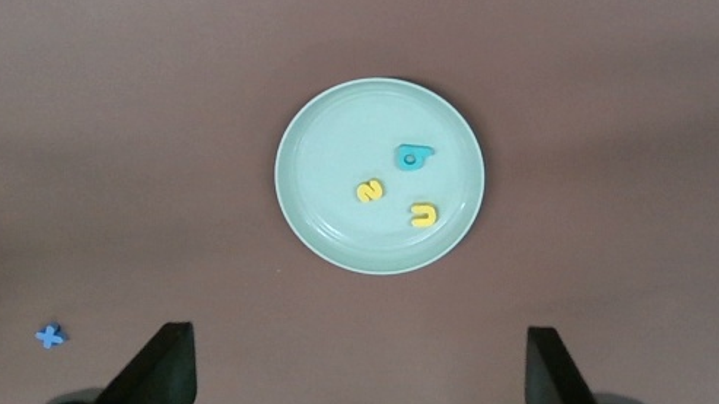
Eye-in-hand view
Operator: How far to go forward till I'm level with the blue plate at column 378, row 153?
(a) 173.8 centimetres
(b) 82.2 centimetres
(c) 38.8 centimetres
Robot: (c) 38.8 centimetres
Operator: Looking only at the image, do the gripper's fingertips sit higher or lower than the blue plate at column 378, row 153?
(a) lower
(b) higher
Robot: (a) lower
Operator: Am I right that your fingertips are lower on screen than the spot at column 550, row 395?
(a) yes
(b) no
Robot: (b) no
